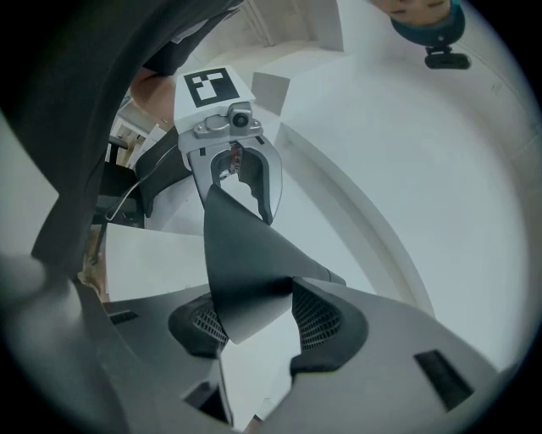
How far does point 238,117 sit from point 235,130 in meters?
0.018

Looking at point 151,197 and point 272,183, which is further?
point 151,197

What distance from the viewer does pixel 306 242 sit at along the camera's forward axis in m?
0.598

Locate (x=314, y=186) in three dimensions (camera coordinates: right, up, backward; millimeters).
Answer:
(236, 150, -647)

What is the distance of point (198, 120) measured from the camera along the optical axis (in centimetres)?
11.1

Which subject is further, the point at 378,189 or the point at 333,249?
the point at 333,249

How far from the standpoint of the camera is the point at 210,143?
0.126 m

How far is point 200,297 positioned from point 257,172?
149 millimetres

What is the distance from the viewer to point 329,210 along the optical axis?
0.594m

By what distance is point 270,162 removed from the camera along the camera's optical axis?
0.480 feet

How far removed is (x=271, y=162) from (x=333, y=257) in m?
0.553

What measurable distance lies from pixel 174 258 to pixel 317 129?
33.47 inches

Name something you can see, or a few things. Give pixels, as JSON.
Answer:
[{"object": "shade", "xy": [246, 264]}]

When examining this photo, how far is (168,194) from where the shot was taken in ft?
2.413

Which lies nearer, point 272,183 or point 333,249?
point 272,183

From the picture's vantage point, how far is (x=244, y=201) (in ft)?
2.573

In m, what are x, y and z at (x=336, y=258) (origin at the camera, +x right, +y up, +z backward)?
(0.307, -0.200, -0.534)

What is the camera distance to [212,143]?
127 millimetres
